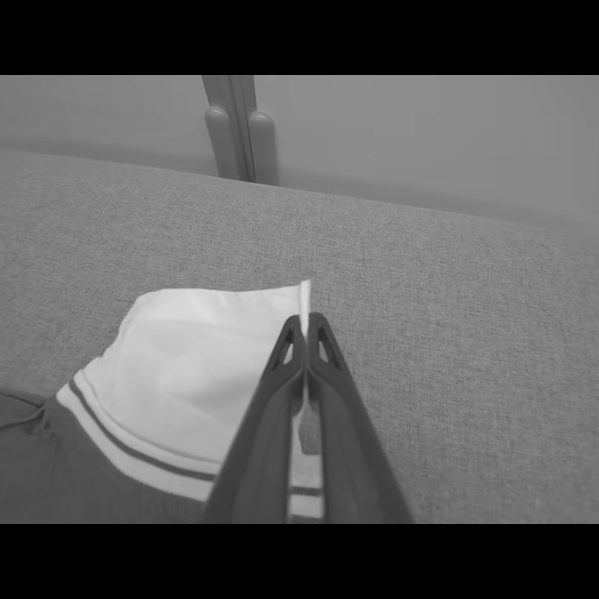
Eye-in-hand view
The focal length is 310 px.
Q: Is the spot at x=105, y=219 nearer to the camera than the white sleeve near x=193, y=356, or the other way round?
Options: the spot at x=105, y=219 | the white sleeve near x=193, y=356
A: the white sleeve near x=193, y=356
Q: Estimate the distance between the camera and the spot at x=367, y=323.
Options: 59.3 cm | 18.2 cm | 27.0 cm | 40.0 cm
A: 18.2 cm
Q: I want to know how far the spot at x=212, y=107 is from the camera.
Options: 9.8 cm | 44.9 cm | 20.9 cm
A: 44.9 cm
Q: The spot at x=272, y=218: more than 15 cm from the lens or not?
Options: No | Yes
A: Yes
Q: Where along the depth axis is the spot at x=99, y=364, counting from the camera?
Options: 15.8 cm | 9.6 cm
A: 15.8 cm
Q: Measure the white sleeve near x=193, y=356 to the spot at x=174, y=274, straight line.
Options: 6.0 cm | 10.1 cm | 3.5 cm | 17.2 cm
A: 6.0 cm
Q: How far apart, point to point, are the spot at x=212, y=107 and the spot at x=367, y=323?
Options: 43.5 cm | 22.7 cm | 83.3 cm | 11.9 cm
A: 43.5 cm
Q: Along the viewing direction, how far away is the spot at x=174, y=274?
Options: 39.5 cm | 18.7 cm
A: 18.7 cm
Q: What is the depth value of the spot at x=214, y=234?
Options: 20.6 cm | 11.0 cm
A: 20.6 cm
